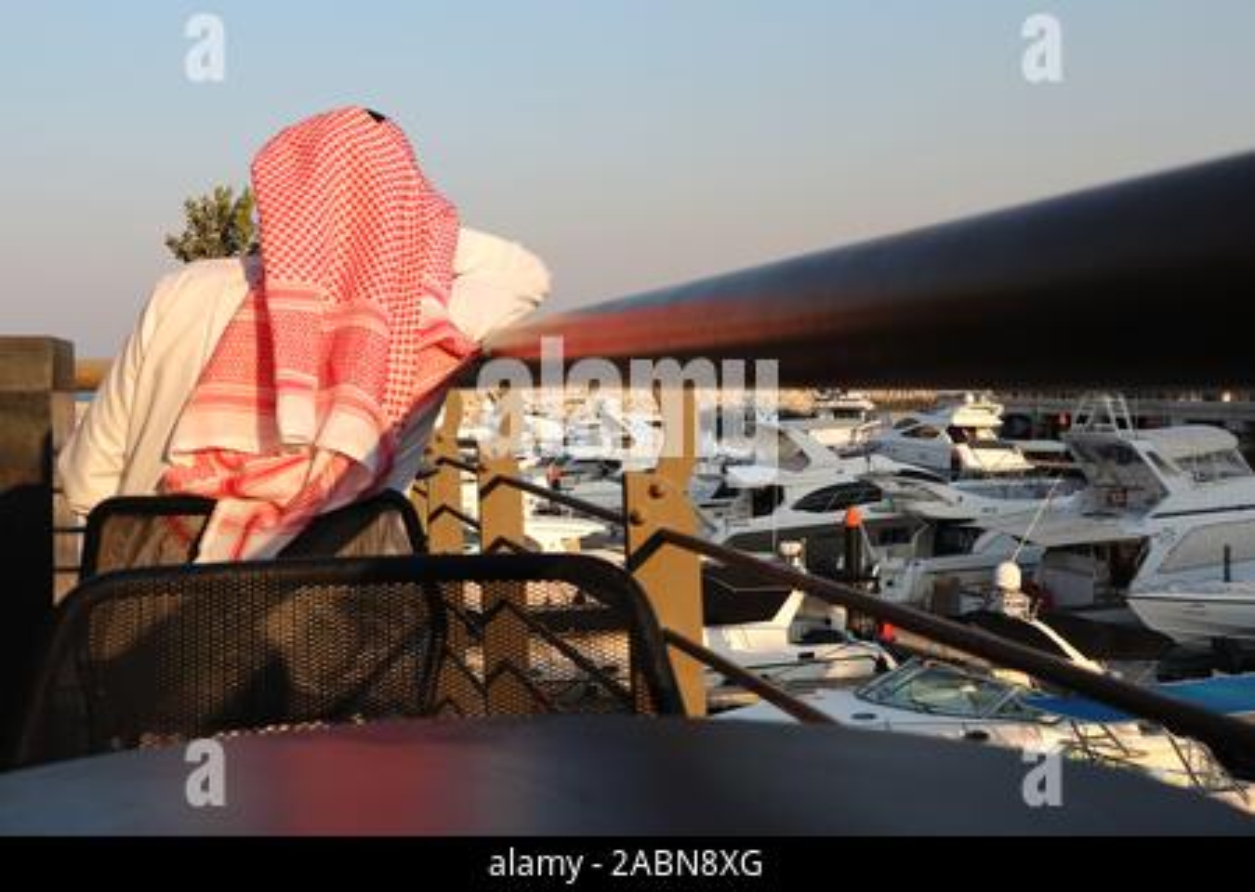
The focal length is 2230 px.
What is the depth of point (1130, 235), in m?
1.70
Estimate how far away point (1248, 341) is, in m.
1.62
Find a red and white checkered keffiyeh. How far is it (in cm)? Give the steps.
Position in the image: (324, 338)
Opposite edges: (246, 556), (391, 126)
Apparent size = √((391 - 246)² + (556 - 126)²) = 454 px
Actual size ≈ 60.2 cm
Distance = focal length · actual size / apparent size = 2230 · 60.2 / 454 = 295.7 cm
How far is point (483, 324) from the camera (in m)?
3.24
